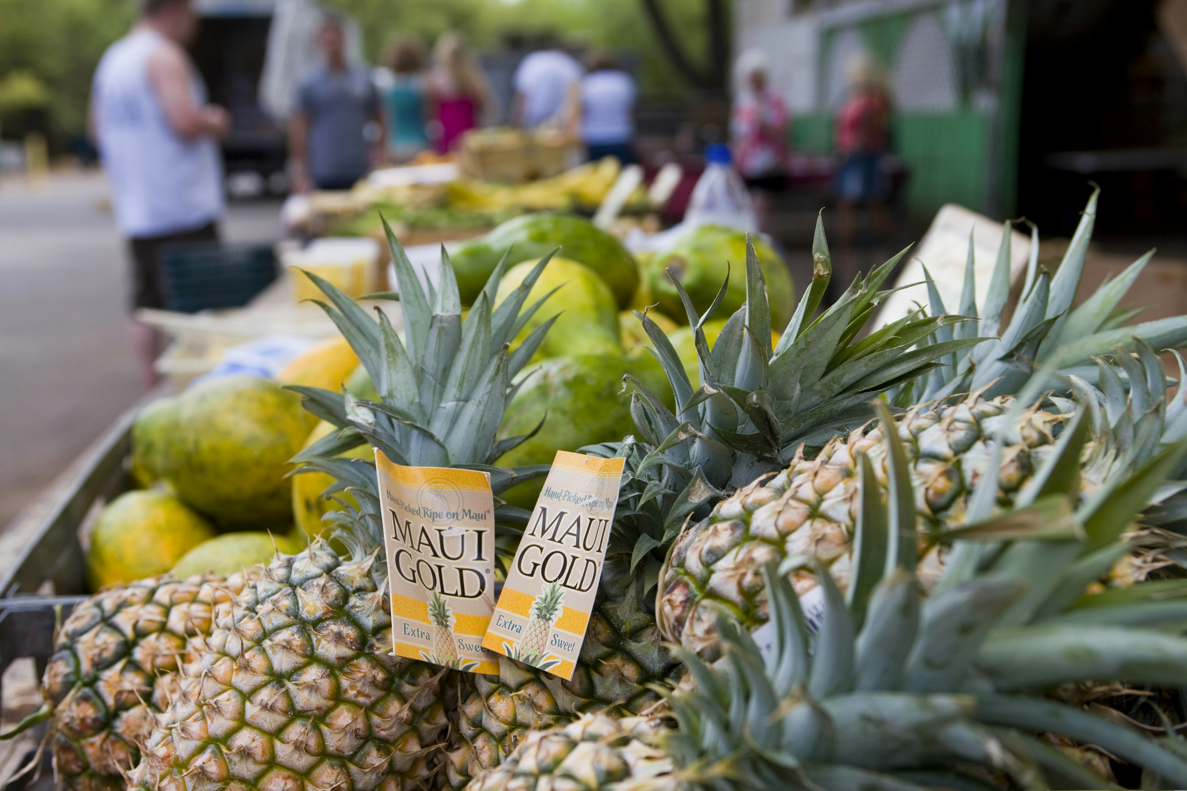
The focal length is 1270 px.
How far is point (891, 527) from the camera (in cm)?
43.8
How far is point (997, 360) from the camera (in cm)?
56.8
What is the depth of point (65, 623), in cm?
66.0
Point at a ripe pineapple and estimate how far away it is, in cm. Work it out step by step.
Location: (831, 508)
Opposite edges: (660, 597), (1062, 415)
Span in pixels = √((1062 − 660)² + (597 − 415)²) = 441 px
Physical span ≈ 17.0 cm
Distance from the camera = focal length × physical span ÷ span in pixels = 1270 × 17.0 ÷ 441 = 49.0 cm
